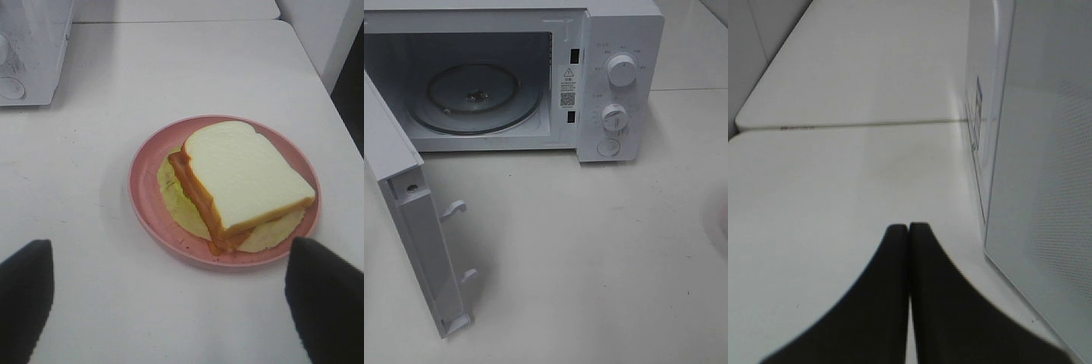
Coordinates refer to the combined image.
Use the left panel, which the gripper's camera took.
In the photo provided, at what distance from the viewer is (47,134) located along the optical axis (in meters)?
0.49

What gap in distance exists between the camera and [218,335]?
0.35 meters

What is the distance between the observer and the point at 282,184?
1.279ft

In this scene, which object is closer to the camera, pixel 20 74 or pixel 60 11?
pixel 20 74

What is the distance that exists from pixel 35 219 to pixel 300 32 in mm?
529

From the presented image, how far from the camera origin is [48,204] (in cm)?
42.8

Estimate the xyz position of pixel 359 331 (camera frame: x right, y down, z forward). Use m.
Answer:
(0.038, 0.032, 0.084)

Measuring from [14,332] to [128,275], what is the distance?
0.962ft

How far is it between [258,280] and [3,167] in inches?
12.74

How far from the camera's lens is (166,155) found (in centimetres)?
45.6

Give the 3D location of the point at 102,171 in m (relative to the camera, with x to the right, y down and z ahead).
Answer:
(-0.098, -0.013, 0.460)

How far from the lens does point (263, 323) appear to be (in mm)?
357

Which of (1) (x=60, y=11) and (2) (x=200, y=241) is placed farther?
(1) (x=60, y=11)

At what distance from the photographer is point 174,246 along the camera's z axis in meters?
0.39

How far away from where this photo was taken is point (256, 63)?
0.61 metres

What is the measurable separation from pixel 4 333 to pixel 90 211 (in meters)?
0.34

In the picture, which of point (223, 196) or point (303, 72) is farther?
point (303, 72)
